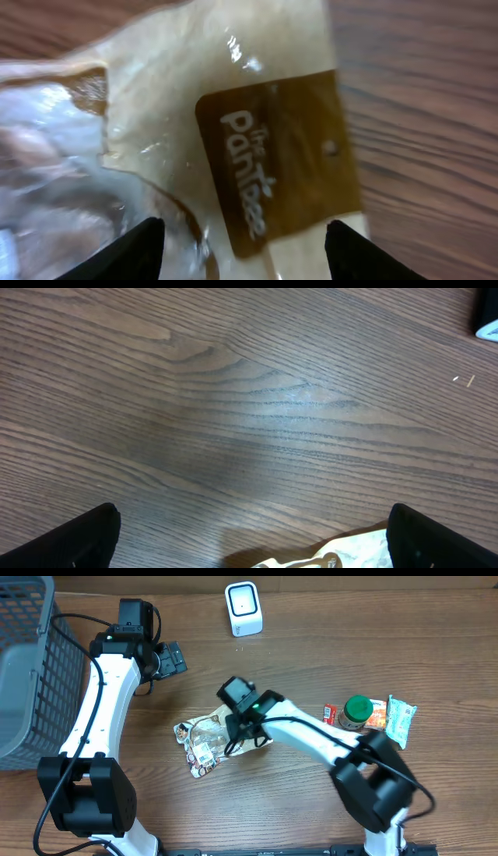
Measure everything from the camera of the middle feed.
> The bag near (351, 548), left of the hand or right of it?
Right
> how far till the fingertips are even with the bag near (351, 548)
~10.7 centimetres
